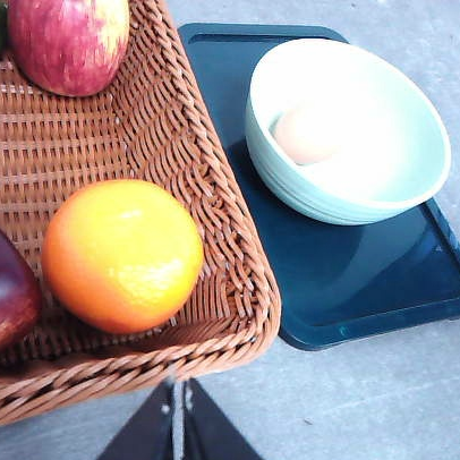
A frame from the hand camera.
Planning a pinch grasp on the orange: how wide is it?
73 millimetres.
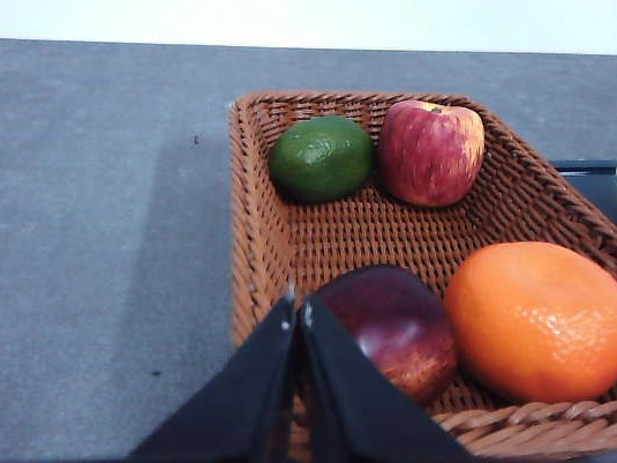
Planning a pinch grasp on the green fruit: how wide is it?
72 millimetres.
